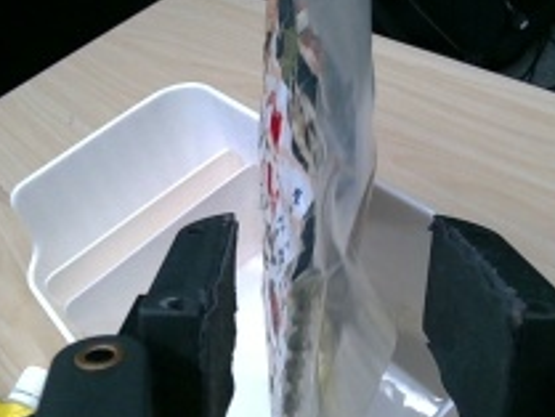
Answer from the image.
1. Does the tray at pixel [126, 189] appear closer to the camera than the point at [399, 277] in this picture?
Nope
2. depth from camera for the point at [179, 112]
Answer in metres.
The depth is 0.341 m.
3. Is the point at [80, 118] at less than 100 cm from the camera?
Yep
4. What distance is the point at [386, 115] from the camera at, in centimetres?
Estimated at 42.6 cm.
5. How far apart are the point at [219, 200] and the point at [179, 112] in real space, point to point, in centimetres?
6.3 cm
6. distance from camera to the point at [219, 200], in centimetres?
It's about 31.5 cm away.
